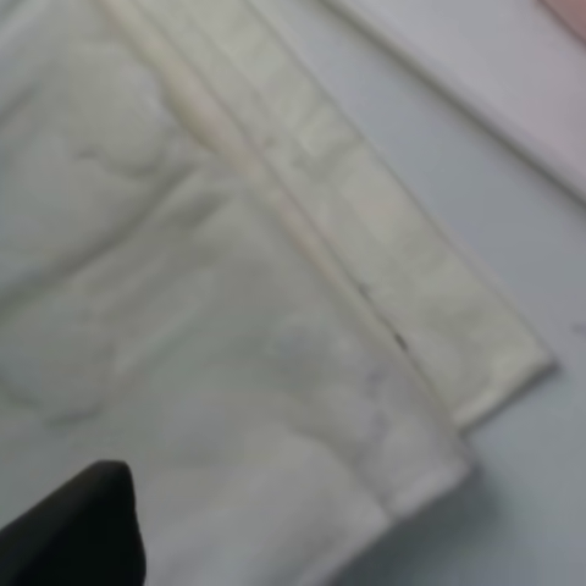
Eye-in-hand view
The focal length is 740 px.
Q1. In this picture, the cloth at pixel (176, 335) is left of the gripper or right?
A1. left

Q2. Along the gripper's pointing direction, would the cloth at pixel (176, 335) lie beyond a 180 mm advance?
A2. No

